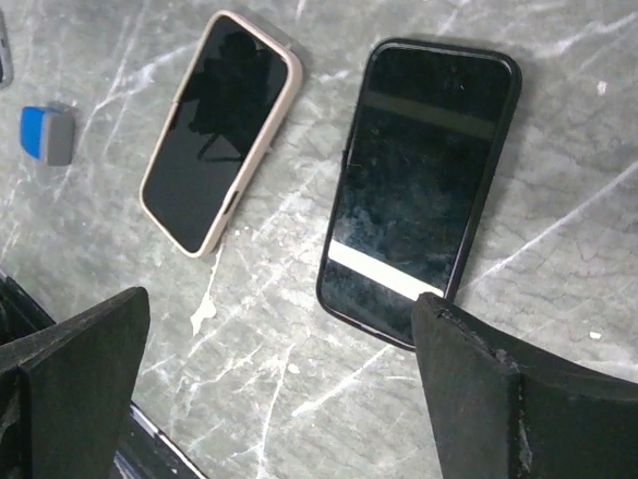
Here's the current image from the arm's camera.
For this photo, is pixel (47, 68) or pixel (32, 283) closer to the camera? pixel (47, 68)
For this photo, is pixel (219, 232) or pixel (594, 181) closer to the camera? pixel (594, 181)
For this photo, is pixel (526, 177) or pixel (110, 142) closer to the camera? pixel (526, 177)
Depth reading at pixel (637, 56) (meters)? 0.196
